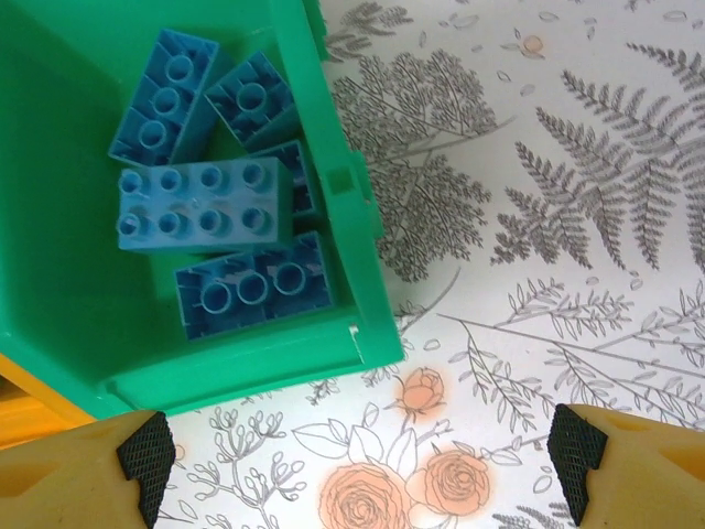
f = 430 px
If you read the image row by row starting at the bottom edge, which of the blue lego located at [170, 120] or the long blue brick located at [231, 204] comes up first? Return JSON.
=> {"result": "the long blue brick"}
Coming at the blue lego located at [170, 120] from the side nearest the gripper: is that from the left or right in the image? Return JSON.
=> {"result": "right"}
